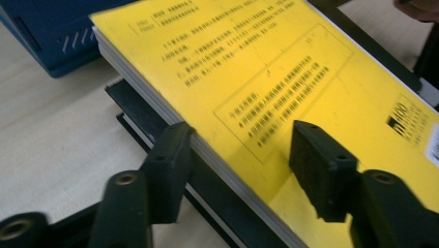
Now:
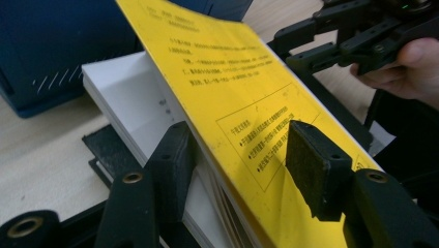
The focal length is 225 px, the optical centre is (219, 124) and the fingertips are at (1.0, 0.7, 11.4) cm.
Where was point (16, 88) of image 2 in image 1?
[42, 44]
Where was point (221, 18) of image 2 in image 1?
out of view
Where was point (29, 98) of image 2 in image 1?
[57, 57]
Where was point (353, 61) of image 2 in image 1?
out of view
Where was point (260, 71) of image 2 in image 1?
[278, 21]
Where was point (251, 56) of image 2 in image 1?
[266, 5]
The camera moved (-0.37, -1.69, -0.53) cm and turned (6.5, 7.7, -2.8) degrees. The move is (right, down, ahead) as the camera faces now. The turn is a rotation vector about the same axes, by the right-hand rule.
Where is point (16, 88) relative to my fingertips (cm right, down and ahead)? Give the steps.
Match in image 1: (42, 44)
Lens distortion: small
Without the rotation = (42, 44) rotated by (-6.5, -7.7, 2.8) degrees = (-1, 54)
Parallax in y = 54 - 88 = -34 px
Pixels from centre = 54 - 124 = -70 px
Depth = (focal length × move down - pixels from centre × move ahead) / parallax = (225 × (-1.69) - (-70) × (-0.53)) / (-34) = (-380.25 - 37.1) / (-34) = -417.35 / (-34) = 12.3 cm
Right of the camera = (x - centre x) × depth / focal length = (16 - 219) × 12.3 / 225 = -11.1 cm
Down from the camera = (y - centre y) × depth / focal length = (88 - 124) × 12.3 / 225 = -2.0 cm
Offset = (right, down, depth) - fingertips = (-11.1, -2.0, 12.3) - (1.0, 0.7, 11.4) = (-12.1, -2.7, 0.9) cm
Between the fingers? no
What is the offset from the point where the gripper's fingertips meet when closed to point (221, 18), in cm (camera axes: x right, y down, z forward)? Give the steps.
Match in image 1: out of view, so can't triangulate
Depth ≈ 24.2 cm
Right of the camera ≈ 0.1 cm
Down from the camera ≈ -11.5 cm
Offset = (right, down, depth) - fingertips = (0.1, -11.5, 24.2) - (1.0, 0.7, 11.4) = (-0.9, -12.2, 12.8) cm
Between the fingers? no
